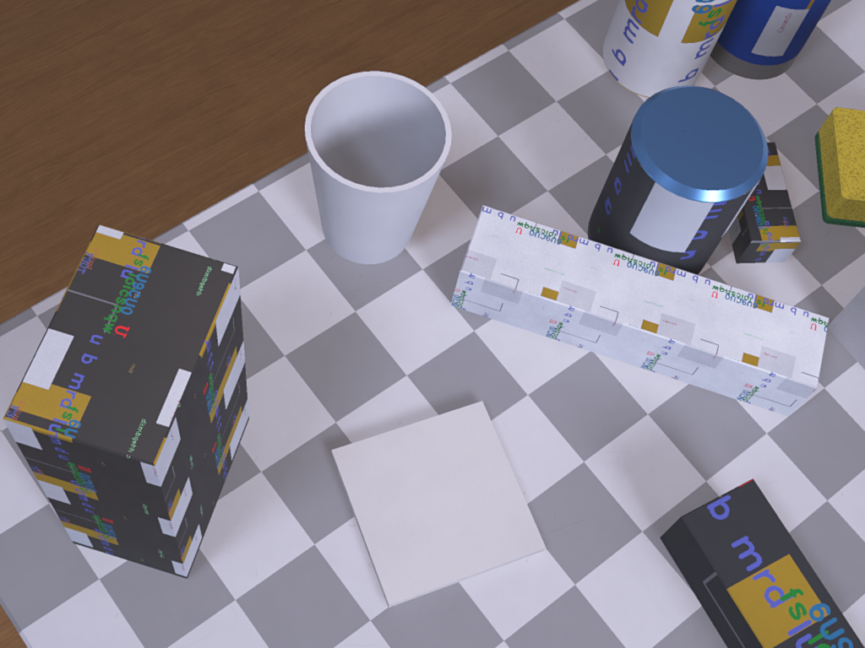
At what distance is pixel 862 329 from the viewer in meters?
0.685

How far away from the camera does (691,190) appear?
61.2 cm

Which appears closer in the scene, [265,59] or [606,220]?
[606,220]

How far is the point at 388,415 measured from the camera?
2.152 ft

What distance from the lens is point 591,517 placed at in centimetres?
64.3

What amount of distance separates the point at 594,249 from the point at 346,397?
16.1cm

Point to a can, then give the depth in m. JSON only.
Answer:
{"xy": [680, 177], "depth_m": 0.614}

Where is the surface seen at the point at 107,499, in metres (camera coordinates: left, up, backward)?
(0.140, -0.076, -0.513)

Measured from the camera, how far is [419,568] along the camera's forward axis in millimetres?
614

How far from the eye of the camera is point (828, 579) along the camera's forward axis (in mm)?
642

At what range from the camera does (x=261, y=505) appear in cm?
62.6

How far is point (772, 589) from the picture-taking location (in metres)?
0.594

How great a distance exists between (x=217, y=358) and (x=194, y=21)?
4.603ft

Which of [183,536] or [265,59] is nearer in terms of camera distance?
[183,536]

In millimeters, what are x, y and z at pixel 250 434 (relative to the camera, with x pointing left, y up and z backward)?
(98, -60, -642)

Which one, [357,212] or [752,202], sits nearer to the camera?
[357,212]

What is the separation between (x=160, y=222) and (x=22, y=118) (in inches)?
10.27

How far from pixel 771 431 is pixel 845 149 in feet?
0.615
